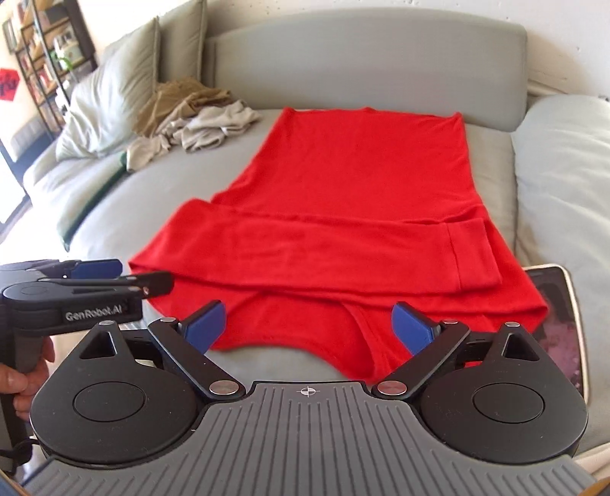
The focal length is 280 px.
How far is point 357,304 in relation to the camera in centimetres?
24.2

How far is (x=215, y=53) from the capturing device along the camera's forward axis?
0.714 metres

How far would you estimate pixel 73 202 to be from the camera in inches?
22.33

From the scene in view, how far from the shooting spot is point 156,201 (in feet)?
1.451

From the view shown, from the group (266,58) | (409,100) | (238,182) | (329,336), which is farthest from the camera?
(266,58)

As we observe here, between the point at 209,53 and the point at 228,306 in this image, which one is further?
the point at 209,53

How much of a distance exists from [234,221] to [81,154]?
41.49 inches

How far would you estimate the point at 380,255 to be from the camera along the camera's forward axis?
27.1 cm

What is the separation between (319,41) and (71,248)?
720mm

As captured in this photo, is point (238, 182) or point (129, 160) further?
point (129, 160)

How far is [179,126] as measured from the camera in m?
0.615

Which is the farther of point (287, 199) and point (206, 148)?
point (206, 148)

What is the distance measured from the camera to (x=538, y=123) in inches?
14.35

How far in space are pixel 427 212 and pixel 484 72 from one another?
0.377 metres

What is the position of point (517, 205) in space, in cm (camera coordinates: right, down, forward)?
(29.4, -5.3, 32.9)

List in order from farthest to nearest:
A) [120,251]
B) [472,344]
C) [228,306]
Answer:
[120,251]
[228,306]
[472,344]

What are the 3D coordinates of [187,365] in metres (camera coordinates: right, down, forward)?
(-0.033, 0.032, 0.065)

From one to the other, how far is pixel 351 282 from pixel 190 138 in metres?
0.530

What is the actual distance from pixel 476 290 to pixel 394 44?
532 mm

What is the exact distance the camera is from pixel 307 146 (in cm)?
48.6

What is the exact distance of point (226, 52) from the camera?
693mm

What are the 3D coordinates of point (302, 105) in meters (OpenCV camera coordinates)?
(-0.025, -0.341, 0.653)

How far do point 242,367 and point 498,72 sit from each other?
0.641 m
